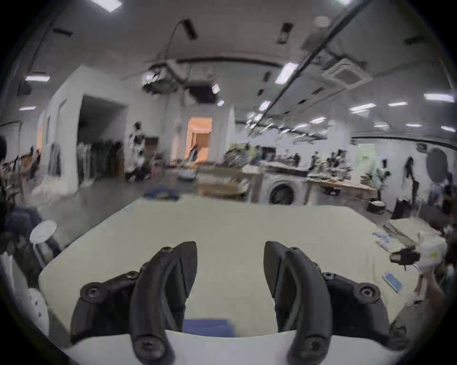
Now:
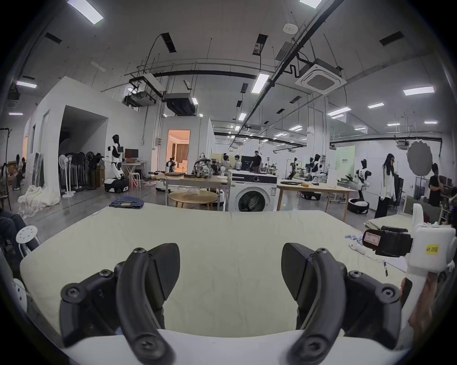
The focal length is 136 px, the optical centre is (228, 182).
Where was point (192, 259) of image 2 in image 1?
[251, 254]
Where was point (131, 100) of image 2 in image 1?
[151, 87]
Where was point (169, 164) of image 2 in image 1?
[192, 152]
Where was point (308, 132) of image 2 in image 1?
[329, 125]
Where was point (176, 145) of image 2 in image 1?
[196, 133]
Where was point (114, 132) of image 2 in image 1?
[135, 120]
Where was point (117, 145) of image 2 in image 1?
[139, 133]
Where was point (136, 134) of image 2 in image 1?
[156, 122]
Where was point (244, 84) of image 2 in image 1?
[267, 73]
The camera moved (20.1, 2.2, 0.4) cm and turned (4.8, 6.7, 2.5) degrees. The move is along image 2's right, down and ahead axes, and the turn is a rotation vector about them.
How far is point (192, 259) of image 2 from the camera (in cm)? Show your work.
In image 1: (251, 254)
Lens distortion: too large to triangulate
Depth by eye ≈ 49.7 cm
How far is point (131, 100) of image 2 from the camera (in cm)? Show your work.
In image 1: (151, 87)
Lens distortion: too large to triangulate
Depth by eye ≈ 396.2 cm
